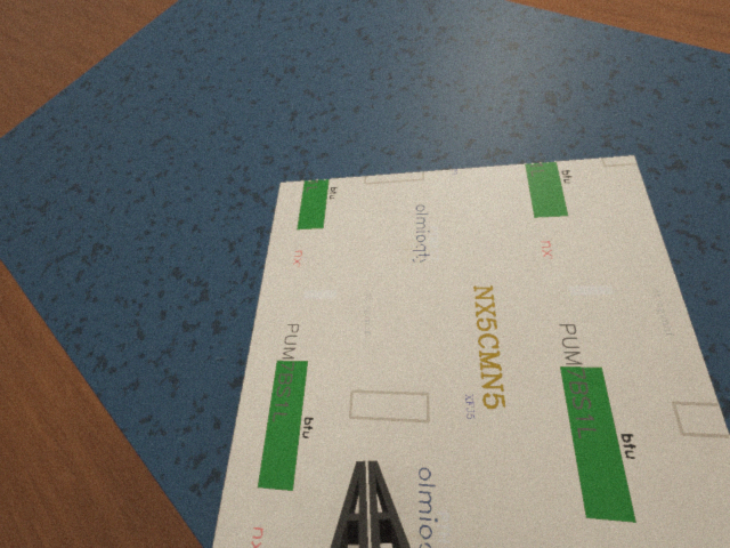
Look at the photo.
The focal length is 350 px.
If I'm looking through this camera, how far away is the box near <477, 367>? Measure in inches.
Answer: Close to 6.0 inches.
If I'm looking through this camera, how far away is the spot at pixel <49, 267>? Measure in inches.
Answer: Close to 12.7 inches.
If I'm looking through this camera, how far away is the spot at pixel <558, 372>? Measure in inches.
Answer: Close to 5.8 inches.
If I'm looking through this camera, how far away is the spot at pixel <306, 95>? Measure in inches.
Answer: Close to 14.1 inches.
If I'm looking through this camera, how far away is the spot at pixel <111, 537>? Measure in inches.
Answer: Close to 31.0 inches.
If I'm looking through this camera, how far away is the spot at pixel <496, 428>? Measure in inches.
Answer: Close to 5.6 inches.
